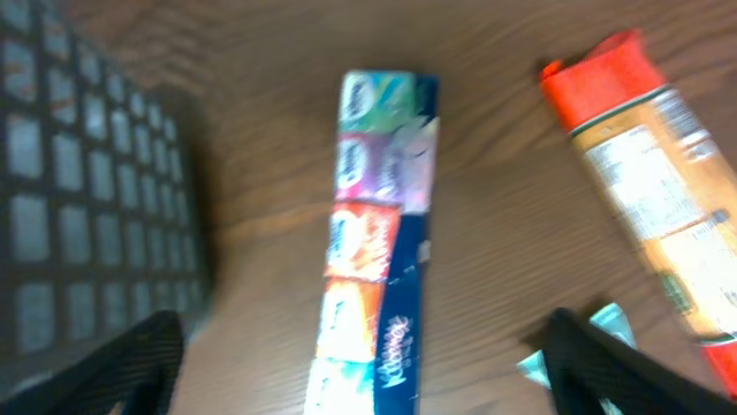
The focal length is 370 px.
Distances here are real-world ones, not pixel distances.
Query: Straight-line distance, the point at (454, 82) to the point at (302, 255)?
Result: 8in.
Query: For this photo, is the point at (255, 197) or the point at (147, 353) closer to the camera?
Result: The point at (147, 353).
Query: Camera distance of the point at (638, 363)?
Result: 3in.
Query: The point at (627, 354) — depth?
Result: 3in.
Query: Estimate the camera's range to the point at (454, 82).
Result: 13in.
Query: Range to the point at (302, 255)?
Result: 13in.
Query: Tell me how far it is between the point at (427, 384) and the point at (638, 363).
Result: 10in.
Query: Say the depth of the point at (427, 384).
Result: 12in.
